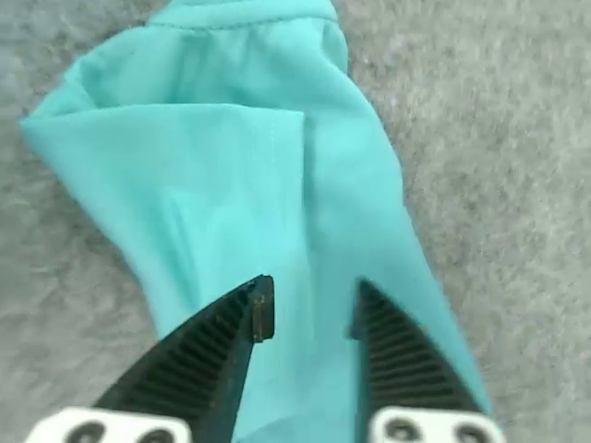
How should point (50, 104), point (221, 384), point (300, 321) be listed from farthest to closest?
point (300, 321) > point (50, 104) > point (221, 384)

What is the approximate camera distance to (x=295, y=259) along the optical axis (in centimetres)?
16.5

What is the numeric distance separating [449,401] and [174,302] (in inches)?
4.30

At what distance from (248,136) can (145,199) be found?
0.043 metres

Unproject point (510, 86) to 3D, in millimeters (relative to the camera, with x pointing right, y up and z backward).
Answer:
(91, 60, -186)

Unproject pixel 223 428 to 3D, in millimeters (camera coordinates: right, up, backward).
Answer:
(-16, -43, -86)

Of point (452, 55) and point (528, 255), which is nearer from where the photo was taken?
point (452, 55)

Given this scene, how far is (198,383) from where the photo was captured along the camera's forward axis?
0.285ft

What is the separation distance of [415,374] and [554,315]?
6.60 inches

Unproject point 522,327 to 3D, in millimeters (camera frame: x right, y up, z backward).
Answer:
(113, -54, -216)

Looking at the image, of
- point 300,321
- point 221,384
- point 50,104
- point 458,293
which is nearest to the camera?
point 221,384

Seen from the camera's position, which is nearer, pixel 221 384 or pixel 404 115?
pixel 221 384

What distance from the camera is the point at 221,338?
0.102m

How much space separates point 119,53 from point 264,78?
49 millimetres

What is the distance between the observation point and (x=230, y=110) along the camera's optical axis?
0.147 meters

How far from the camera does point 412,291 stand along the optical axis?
0.179 m

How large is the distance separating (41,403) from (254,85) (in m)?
0.166

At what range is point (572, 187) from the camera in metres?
0.202

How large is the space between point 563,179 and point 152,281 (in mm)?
191

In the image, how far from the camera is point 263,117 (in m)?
0.151

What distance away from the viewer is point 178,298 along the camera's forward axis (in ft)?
0.520

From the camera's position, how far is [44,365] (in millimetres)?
180

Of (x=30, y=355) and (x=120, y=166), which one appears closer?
(x=120, y=166)
